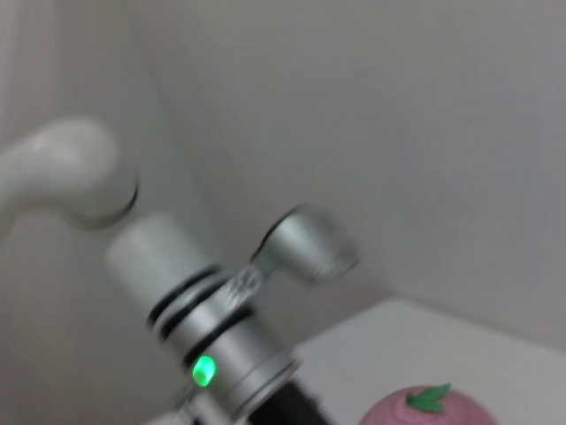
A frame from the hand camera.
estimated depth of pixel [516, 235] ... 54.3 cm
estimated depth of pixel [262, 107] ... 84.3 cm
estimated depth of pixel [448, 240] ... 63.0 cm
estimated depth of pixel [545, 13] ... 42.0 cm
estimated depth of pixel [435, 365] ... 64.7 cm
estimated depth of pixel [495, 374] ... 59.6 cm
